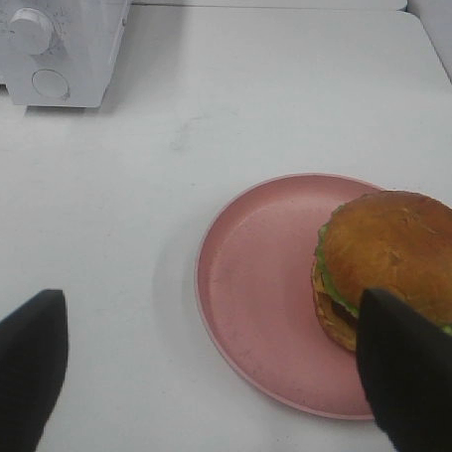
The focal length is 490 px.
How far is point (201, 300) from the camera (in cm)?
36.0
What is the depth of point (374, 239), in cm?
29.8
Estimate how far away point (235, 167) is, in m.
0.481
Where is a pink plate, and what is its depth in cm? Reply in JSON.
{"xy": [254, 292], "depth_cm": 38.2}
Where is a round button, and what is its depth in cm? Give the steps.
Location: (51, 84)
Endpoints: (33, 83), (68, 83)
Size in pixels = 68 - 33 = 35 px
Physical size ≈ 3.4 cm
Distance = focal length × physical size / size in pixels = 490 × 3.4 / 35 = 47.6 cm
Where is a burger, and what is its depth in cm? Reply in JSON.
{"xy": [404, 243], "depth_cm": 29.0}
